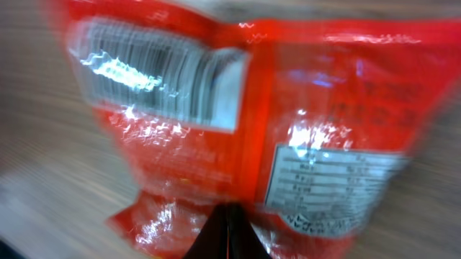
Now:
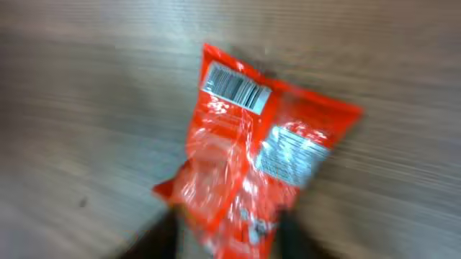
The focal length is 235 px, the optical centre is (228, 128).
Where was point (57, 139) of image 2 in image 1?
[72, 151]
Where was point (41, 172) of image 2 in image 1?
[60, 187]
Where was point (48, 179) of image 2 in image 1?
[70, 197]
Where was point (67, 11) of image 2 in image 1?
out of view
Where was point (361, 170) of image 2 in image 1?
out of view
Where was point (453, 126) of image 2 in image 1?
out of view
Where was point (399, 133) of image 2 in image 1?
out of view
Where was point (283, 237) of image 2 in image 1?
on the gripper
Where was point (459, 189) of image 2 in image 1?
out of view
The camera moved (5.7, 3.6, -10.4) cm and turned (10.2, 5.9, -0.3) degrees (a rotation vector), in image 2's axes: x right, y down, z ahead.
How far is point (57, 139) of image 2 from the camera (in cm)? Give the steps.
In image 1: (72, 151)
Lens distortion: small
Without the rotation = (72, 151) rotated by (-10.2, -5.9, 0.3) degrees = (28, 197)
Parallax in y = 197 - 139 = 58 px
Pixels from centre = 197 - 128 = 69 px
Depth = (focal length * move down - pixels from centre * move ahead) / parallax = (235 * 3.6 - 69 * (-10.4)) / 58 = (846 - (-717.6)) / 58 = 1563.6 / 58 = 27.0 cm
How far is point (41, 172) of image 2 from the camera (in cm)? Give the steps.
In image 1: (60, 187)
Lens distortion: small
Without the rotation = (60, 187) rotated by (-10.2, -5.9, 0.3) degrees = (6, 241)
Parallax in y = 241 - 172 = 69 px
Pixels from centre = 241 - 128 = 113 px
Depth = (focal length * move down - pixels from centre * move ahead) / parallax = (235 * 3.6 - 113 * (-10.4)) / 69 = (846 - (-1175.2)) / 69 = 2021.2 / 69 = 29.3 cm
